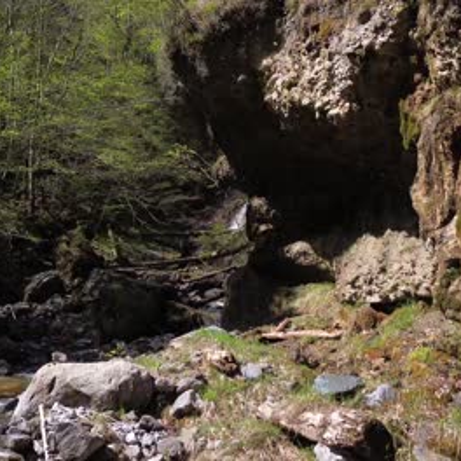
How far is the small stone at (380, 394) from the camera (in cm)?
690.2
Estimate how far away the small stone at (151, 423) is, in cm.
744.1
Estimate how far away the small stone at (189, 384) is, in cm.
807.0
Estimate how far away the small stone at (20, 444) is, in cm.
719.3
